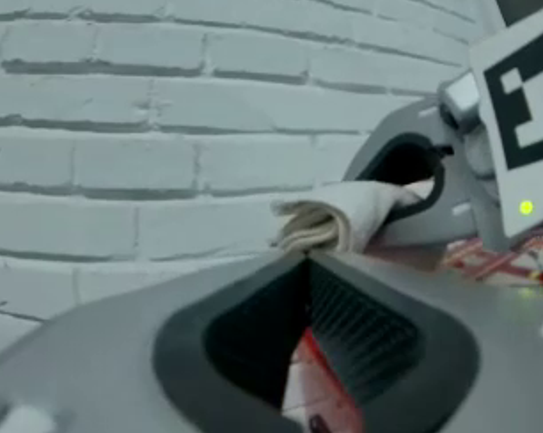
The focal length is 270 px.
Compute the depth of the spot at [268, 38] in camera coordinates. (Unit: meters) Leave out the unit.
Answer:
0.264
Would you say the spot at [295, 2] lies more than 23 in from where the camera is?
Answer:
Nope
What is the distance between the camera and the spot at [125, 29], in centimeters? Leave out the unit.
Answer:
22.2
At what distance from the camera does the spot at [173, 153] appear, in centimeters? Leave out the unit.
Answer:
25.3
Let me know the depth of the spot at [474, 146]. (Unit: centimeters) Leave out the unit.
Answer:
11.3
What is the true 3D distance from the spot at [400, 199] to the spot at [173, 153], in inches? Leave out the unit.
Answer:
8.2
